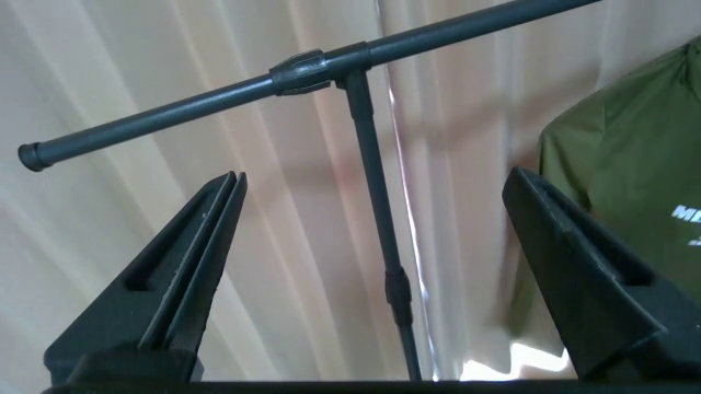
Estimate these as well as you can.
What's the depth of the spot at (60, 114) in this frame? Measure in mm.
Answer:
464 millimeters
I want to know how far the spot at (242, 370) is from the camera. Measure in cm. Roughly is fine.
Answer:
80 centimeters
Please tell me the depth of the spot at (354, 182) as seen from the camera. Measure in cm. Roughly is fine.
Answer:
59 centimeters
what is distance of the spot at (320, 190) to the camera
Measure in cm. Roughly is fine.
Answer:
59 centimeters
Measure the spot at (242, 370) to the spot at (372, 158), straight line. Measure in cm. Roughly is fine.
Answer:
72 centimeters
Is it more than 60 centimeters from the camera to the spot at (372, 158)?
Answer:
no
